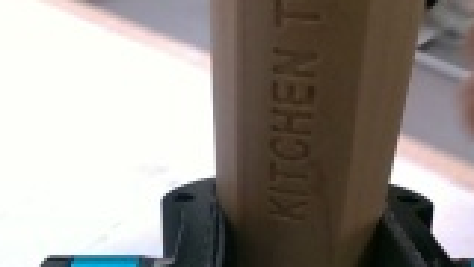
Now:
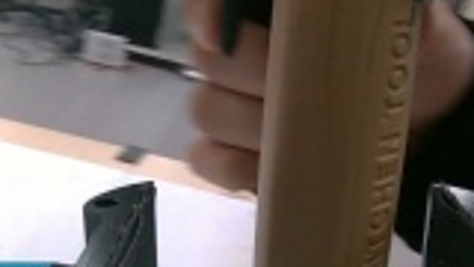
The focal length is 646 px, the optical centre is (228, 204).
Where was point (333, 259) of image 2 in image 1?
moved
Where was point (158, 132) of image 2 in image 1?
hidden
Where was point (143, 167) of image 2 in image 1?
hidden
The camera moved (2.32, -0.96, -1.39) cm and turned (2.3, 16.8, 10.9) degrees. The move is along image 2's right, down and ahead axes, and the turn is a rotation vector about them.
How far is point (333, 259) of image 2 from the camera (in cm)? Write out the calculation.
Match in image 1: it moved, so can't triangulate
Depth: about 11.4 cm
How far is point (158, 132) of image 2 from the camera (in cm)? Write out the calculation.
Match in image 1: hidden, so can't triangulate
Depth: about 255.7 cm
